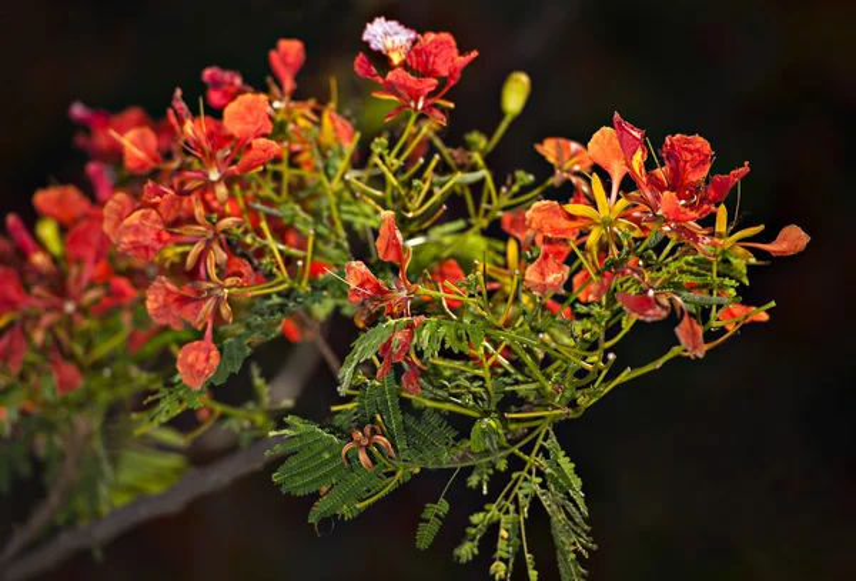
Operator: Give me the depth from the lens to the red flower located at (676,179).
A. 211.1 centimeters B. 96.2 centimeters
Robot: B.
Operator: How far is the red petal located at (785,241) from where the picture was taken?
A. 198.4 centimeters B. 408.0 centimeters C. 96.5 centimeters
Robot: C.
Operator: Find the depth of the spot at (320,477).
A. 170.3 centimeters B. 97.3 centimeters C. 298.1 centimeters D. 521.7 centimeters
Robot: B.
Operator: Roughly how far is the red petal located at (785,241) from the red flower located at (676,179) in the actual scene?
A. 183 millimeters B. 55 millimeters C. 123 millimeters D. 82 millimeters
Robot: D.
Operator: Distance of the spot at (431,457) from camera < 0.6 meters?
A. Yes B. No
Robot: B.
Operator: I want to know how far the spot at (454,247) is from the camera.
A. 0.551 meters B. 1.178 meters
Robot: B.
